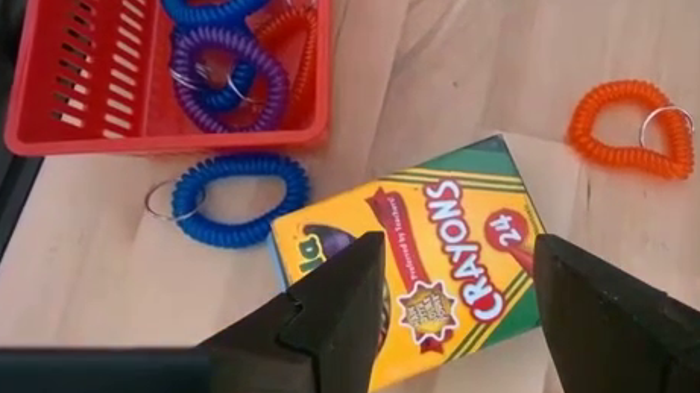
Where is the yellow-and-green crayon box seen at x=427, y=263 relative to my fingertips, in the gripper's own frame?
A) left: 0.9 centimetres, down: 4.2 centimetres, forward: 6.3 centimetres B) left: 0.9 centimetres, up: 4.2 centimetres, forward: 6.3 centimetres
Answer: A)
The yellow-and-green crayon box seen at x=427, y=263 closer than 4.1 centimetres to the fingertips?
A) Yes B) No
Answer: B)
